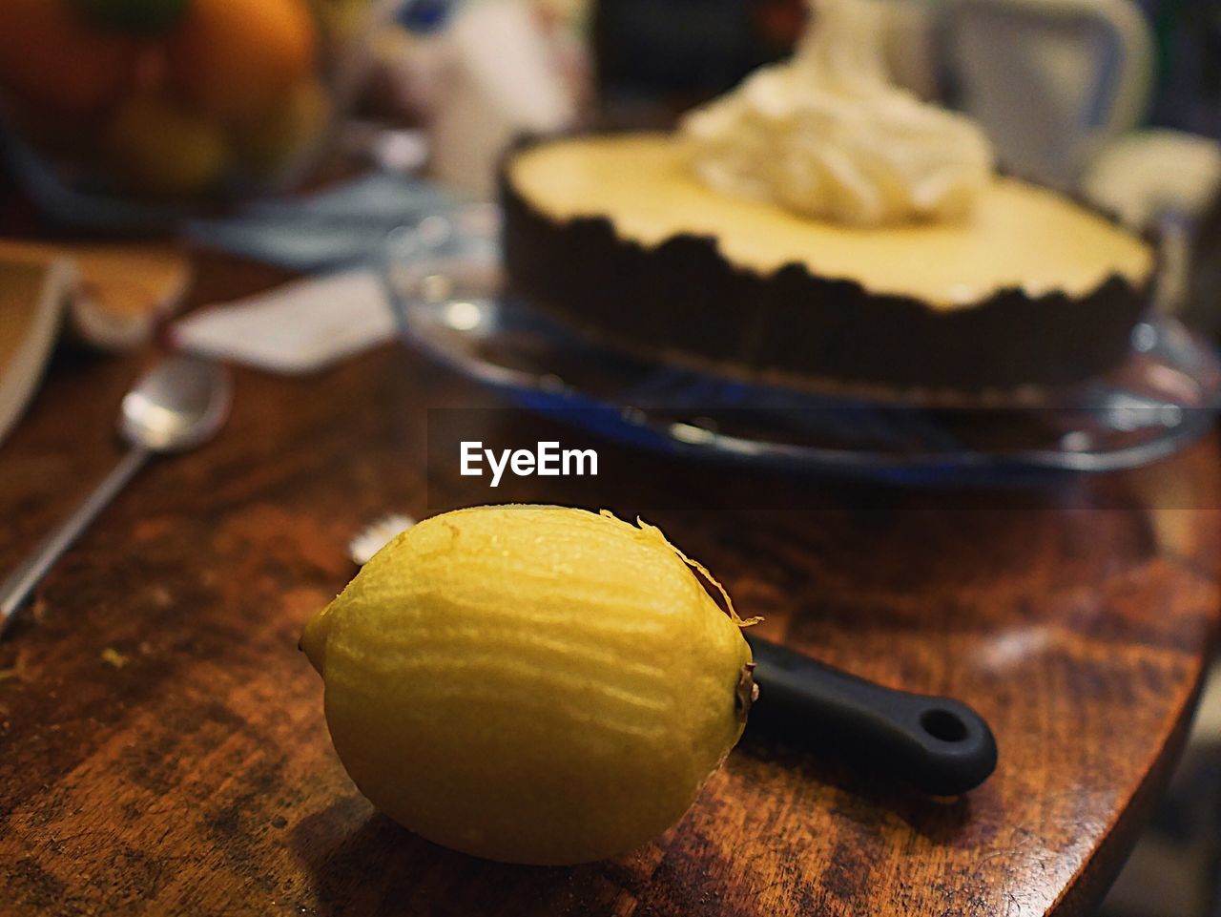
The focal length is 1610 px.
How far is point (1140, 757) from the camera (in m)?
0.370
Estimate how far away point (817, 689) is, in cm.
34.3
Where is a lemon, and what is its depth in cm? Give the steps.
Position in the image: (532, 681)
Edges: (313, 663), (749, 699)
Size in pixels = √((749 − 313)² + (699 − 663)²) = 437 px
Physical size ≈ 8.2 cm
Distance from the camera = focal length × physical size / size in pixels = 1610 × 8.2 / 437 = 30.2 cm
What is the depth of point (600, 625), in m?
0.301
